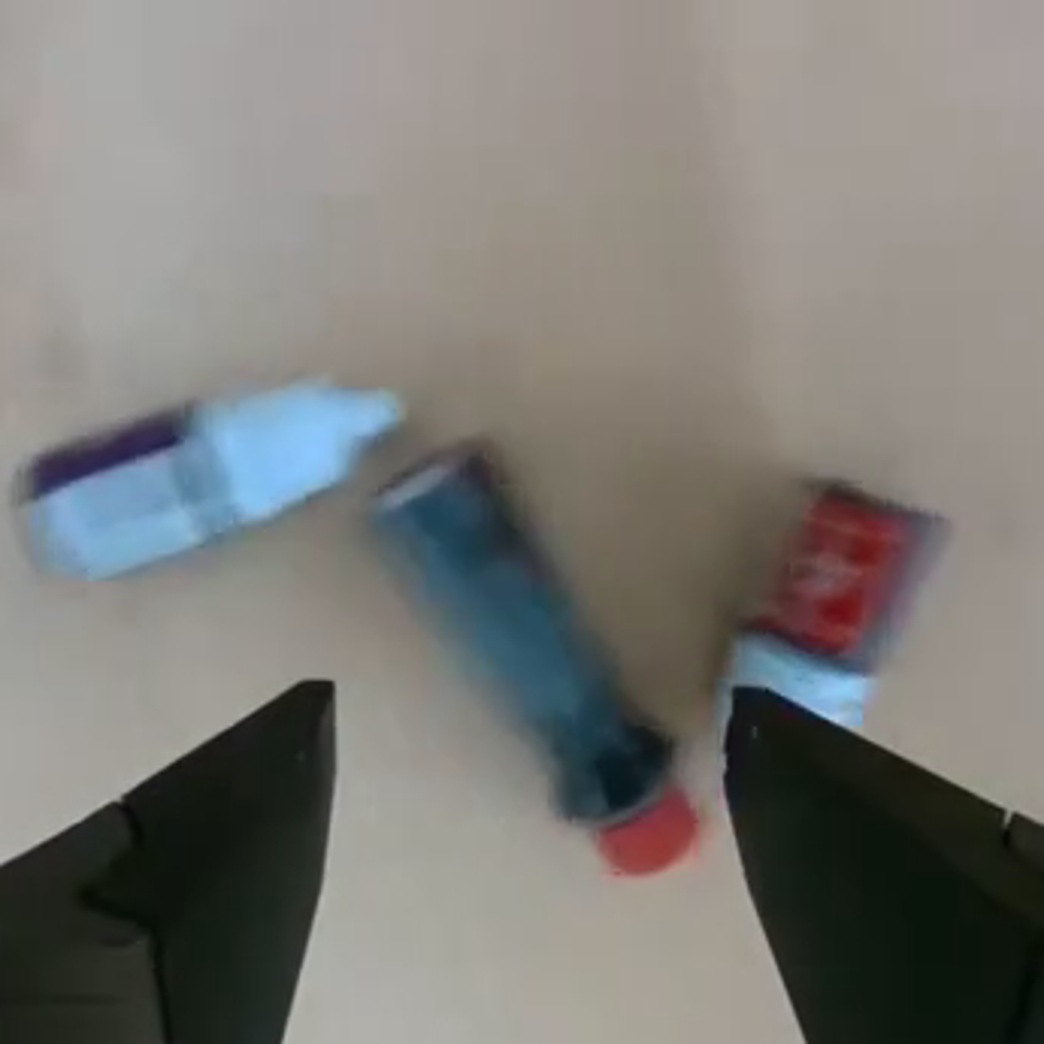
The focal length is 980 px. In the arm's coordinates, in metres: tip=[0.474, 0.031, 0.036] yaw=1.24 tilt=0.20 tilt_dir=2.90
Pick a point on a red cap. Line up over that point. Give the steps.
Red cap: pixel (652, 836)
Where the gripper would land: (510, 652)
Offset right in the picture ≈ 0.022 m
Offset up in the picture ≈ -0.030 m
Picture right, in the arm's axes = (cos(yaw), sin(yaw)) = (cos(1.24), sin(1.24)) = (0.325, 0.946)
Picture up, in the arm's axes = (-sin(yaw), cos(yaw)) = (-0.946, 0.325)
Move = offset right × picture right + offset up × picture up = 0.022 × (0.325, 0.946) + (-0.030) × (-0.946, 0.325) = (0.036, 0.011) m
New position = tip + move = (0.474, 0.031) + (0.036, 0.011) = (0.510, 0.042) m
Distance to move = √(0.036² + 0.011²) = 0.038 m
Lined up to begin with (within 0.02 m)? 0.038 ≥ 0.02, so no
